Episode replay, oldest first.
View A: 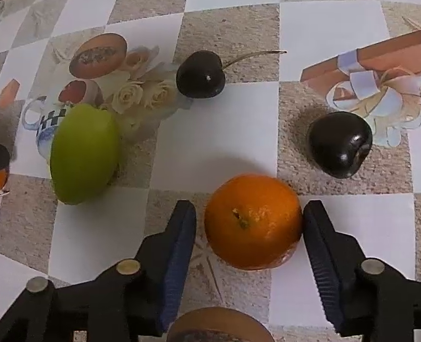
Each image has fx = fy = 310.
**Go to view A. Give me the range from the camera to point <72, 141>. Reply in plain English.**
The scene depth at point <72, 141> is 146mm.

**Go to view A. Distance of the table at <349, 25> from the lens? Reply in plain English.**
The distance between the camera and the table at <349, 25> comes out to 154mm.

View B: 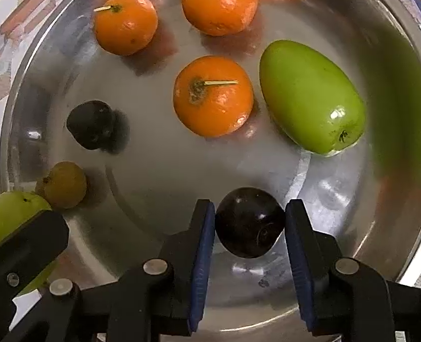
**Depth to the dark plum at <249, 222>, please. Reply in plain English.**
Seen from the camera, the dark plum at <249, 222> lies at a depth of 117mm.

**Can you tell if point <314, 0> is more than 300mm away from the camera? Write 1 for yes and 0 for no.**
0

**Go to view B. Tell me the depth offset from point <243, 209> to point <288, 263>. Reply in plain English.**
Relative to the camera, point <288, 263> is deeper than point <243, 209> by 24mm.

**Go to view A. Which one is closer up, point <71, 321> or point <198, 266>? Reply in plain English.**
Out of point <71, 321> and point <198, 266>, closest to the camera is point <71, 321>.

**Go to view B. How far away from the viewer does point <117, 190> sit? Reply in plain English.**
The camera is separated from point <117, 190> by 170mm.

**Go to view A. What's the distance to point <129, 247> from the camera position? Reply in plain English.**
Looking through the camera, point <129, 247> is about 158mm away.

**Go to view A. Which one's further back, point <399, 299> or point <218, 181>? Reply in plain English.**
Looking at point <399, 299> and point <218, 181>, the one further back is point <218, 181>.

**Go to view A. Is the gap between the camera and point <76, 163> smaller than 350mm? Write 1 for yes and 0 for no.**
1

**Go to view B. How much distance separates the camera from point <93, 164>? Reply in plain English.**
Relative to the camera, point <93, 164> sits at a depth of 175mm.

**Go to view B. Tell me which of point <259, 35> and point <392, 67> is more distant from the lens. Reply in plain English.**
From the camera's viewpoint, the farther of point <259, 35> and point <392, 67> is point <259, 35>.

